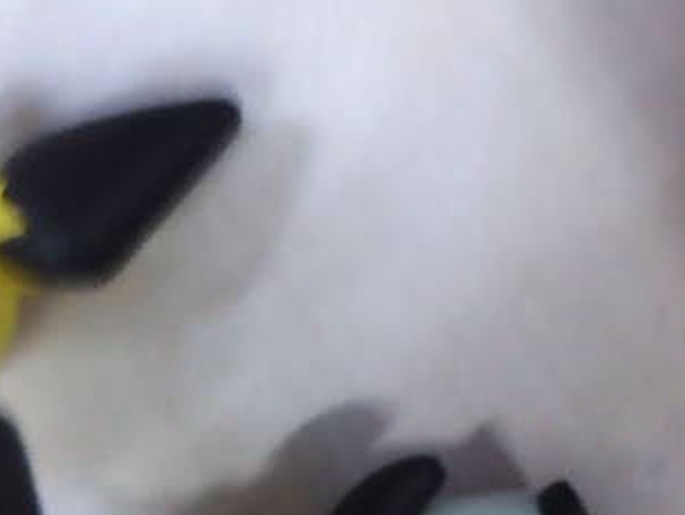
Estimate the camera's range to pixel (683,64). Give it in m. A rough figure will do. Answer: ~0.12 metres
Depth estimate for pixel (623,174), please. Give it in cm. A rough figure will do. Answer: ~12 centimetres
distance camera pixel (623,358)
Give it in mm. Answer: ~120 millimetres
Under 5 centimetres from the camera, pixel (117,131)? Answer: no
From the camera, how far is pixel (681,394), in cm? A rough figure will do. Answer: ~12 centimetres
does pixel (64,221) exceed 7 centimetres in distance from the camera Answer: yes
